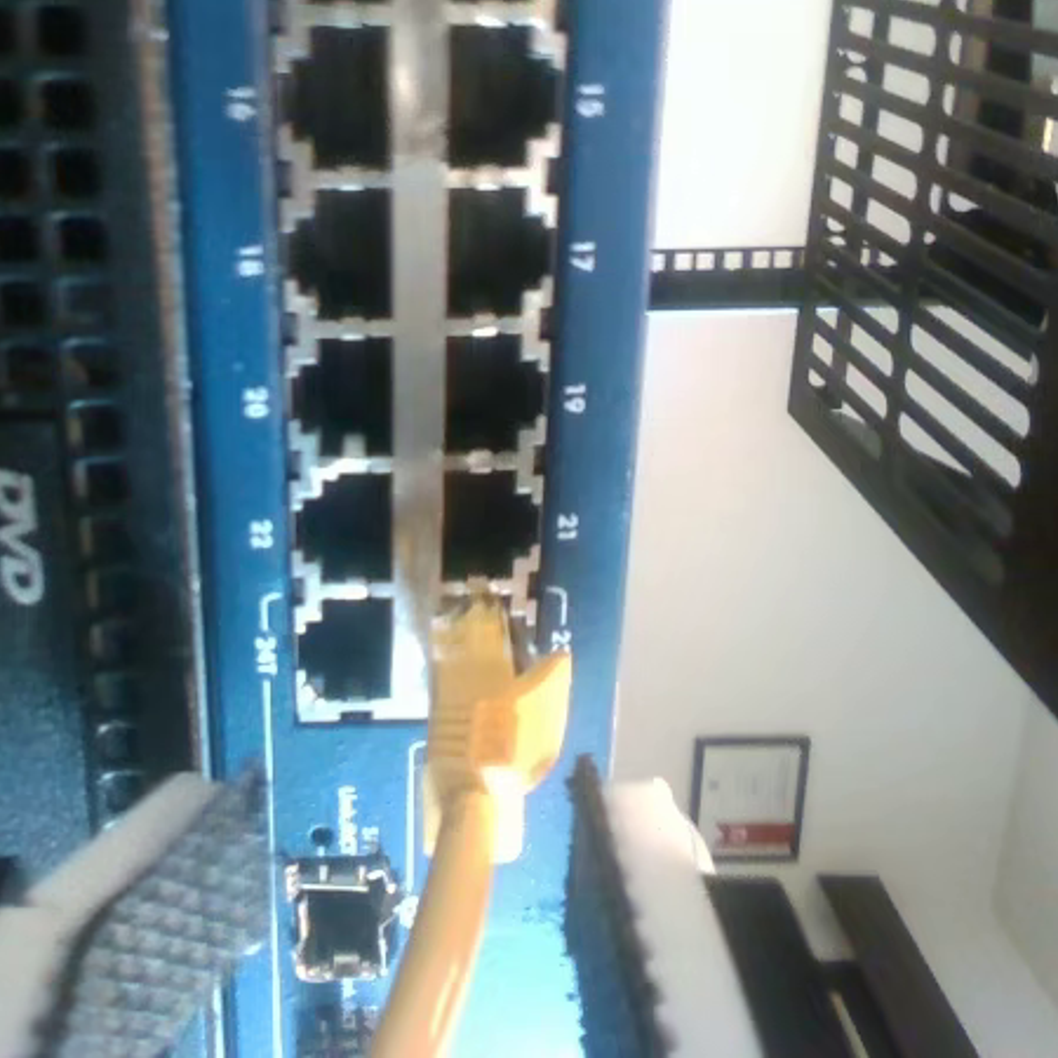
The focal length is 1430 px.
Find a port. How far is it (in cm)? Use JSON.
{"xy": [344, 894], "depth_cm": 16.2}
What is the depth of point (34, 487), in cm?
13.0
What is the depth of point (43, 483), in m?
0.130
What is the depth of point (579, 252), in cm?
13.5
